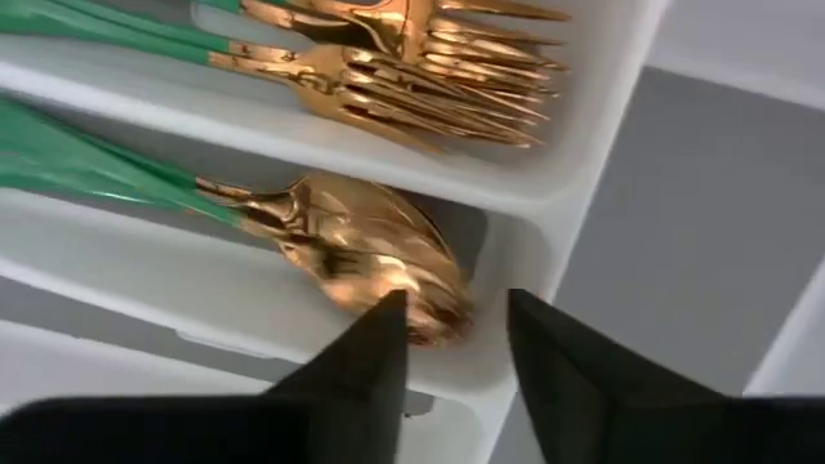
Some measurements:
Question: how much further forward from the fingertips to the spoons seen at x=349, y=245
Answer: The forward distance from the fingertips along the gripper's axis to the spoons seen at x=349, y=245 is 2.2 centimetres.

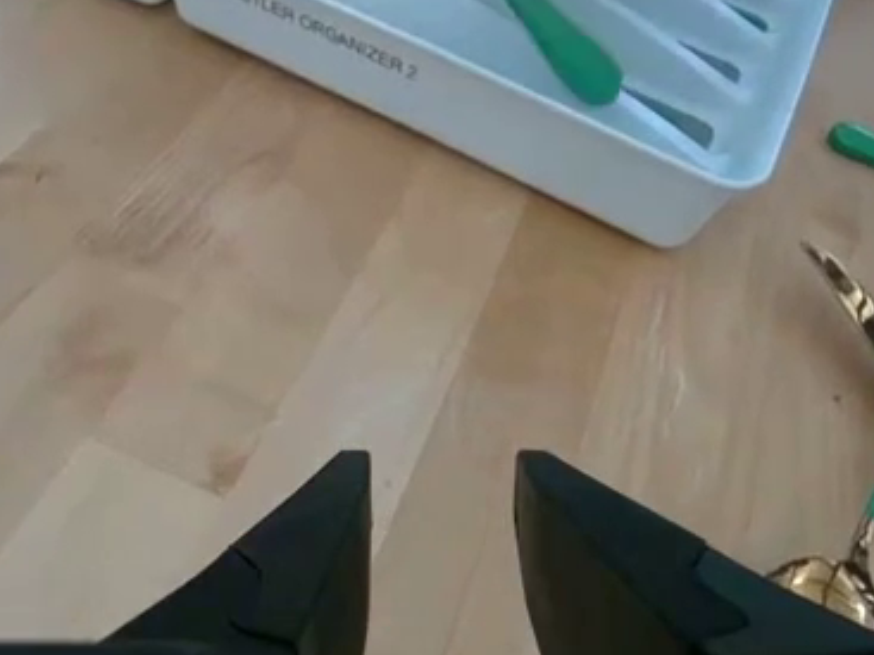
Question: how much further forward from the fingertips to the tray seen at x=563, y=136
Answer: The forward distance from the fingertips along the gripper's axis to the tray seen at x=563, y=136 is 21.3 centimetres.

